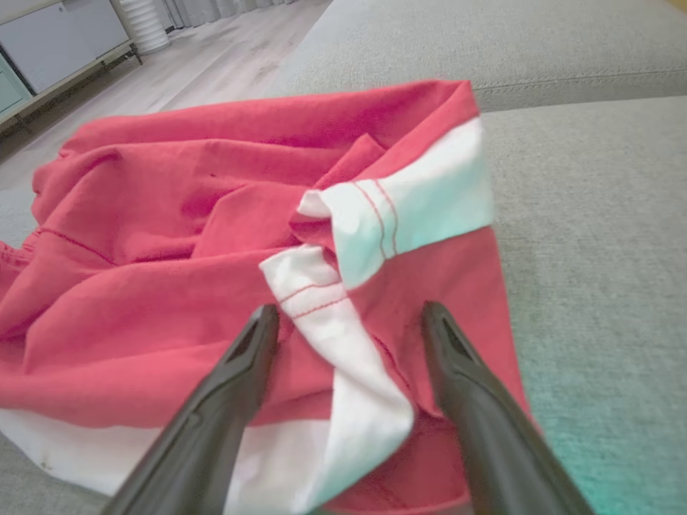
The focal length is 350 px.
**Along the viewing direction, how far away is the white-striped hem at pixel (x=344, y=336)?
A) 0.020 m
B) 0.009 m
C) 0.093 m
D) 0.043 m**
C

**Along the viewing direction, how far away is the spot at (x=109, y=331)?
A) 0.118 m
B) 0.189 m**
A

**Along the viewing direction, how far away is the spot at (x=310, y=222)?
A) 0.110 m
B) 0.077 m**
A

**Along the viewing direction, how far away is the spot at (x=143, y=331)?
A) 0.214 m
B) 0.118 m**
B

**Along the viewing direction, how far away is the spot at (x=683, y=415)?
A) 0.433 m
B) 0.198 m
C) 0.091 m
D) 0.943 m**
C

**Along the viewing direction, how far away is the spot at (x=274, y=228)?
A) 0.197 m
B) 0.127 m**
B

